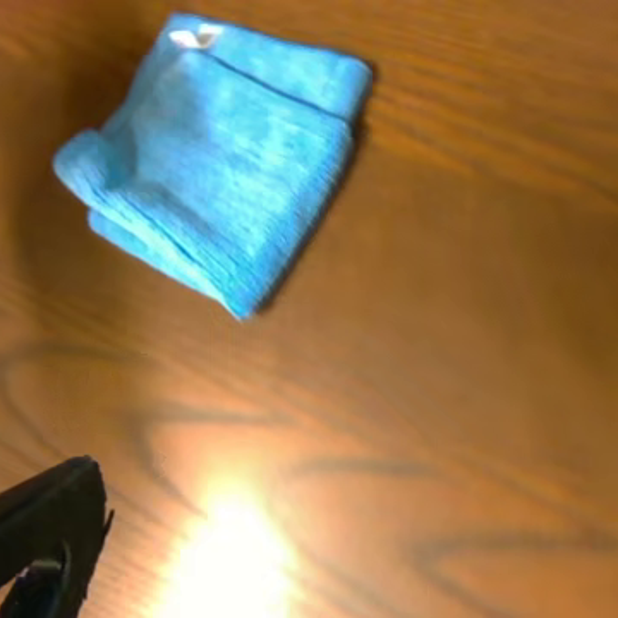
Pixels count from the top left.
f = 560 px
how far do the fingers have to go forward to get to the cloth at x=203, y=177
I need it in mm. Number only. 289
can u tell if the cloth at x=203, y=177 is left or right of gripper left
